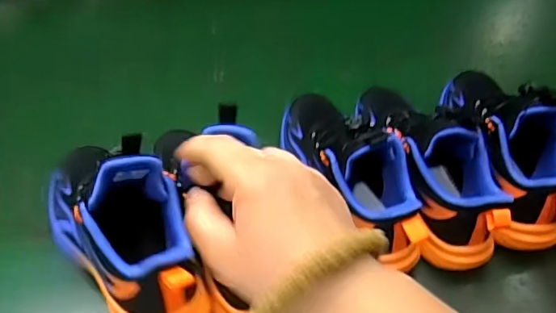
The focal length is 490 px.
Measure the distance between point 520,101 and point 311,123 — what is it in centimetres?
23.0

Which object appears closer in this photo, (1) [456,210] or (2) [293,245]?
(2) [293,245]

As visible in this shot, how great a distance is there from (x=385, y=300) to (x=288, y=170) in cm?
7.1

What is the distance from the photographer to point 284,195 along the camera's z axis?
0.216 metres

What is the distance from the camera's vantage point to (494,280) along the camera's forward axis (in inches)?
21.44

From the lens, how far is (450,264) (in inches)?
19.92

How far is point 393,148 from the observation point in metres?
0.501

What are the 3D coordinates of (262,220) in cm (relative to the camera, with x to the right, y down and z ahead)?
(-0.7, 2.8, 21.4)

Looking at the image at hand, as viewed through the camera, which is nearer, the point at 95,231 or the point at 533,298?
the point at 95,231

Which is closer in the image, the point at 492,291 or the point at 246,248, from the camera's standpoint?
the point at 246,248

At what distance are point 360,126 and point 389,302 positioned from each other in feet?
1.009

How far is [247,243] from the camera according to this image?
0.704 ft

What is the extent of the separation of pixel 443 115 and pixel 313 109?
0.168 meters

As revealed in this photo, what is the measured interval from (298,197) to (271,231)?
2.0 cm

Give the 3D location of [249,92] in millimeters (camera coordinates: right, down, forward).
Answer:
(-42, -94, 724)

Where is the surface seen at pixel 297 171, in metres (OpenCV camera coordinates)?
(0.009, 0.007, 0.232)

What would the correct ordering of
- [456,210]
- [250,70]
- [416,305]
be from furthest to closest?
[250,70], [456,210], [416,305]

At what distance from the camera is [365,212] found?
1.540 ft

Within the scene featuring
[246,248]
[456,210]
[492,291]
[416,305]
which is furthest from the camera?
[492,291]

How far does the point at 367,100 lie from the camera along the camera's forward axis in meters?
0.634

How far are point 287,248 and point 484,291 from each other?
16.42 inches

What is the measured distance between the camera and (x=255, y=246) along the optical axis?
0.699 feet

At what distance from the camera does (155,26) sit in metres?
0.847
